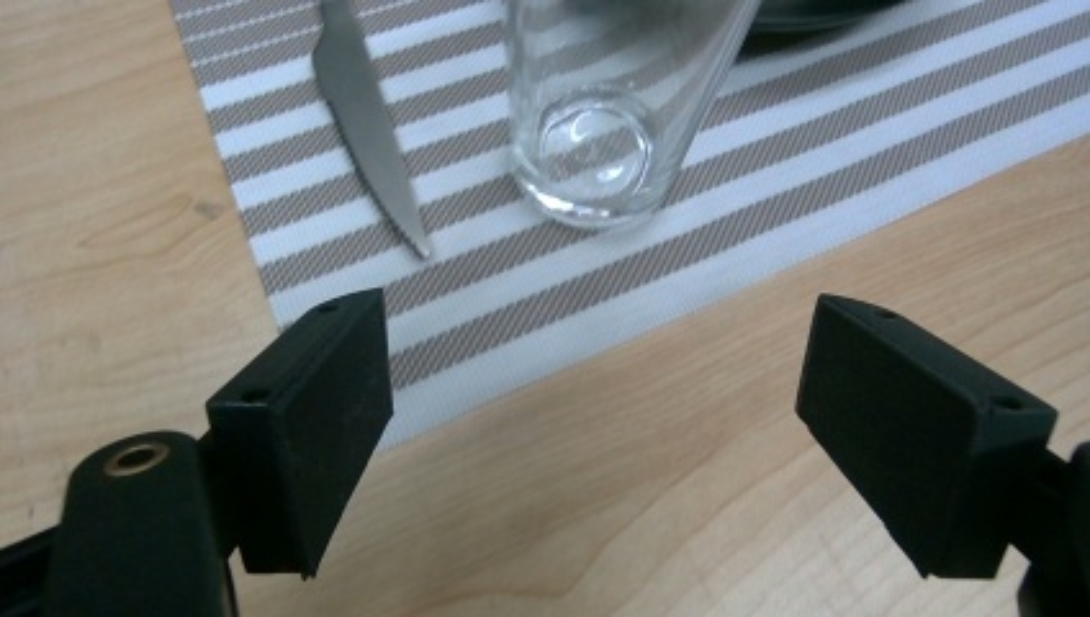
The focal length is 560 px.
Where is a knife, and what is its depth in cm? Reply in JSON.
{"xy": [366, 122], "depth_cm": 19.7}
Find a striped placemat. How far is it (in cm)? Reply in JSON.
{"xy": [772, 165], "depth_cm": 20.1}
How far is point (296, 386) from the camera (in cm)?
7.0
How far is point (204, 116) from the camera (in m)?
0.200
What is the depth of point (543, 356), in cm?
17.4
